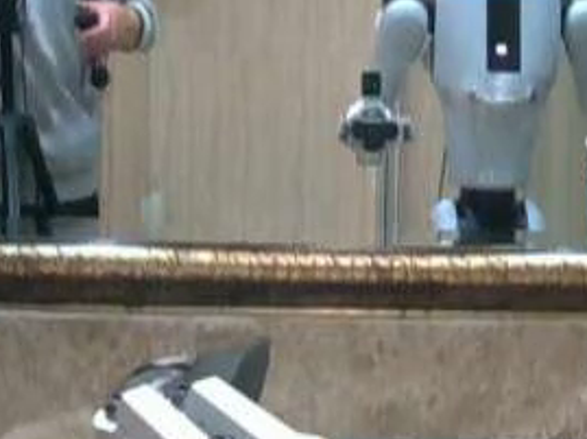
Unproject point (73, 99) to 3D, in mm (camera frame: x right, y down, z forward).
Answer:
(-345, -146, 1196)

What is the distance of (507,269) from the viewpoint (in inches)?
22.00

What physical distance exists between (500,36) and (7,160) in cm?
69.4

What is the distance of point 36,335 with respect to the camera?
0.63 meters

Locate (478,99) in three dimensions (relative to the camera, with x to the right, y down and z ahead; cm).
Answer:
(24.6, -11.8, 92.1)

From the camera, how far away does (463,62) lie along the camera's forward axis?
92.5 centimetres

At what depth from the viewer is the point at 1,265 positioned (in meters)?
0.61

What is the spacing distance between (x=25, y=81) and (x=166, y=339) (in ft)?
1.99

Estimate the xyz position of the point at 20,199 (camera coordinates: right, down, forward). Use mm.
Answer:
(-383, -25, 1095)

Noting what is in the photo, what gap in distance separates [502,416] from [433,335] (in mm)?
77

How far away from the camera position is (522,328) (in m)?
0.57

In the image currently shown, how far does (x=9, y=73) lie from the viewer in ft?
3.48

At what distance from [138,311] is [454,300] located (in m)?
0.26

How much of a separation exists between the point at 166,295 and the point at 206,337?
0.04 meters

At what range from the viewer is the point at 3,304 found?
0.63 metres

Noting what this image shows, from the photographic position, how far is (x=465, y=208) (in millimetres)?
947

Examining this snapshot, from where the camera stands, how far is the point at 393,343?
1.929ft
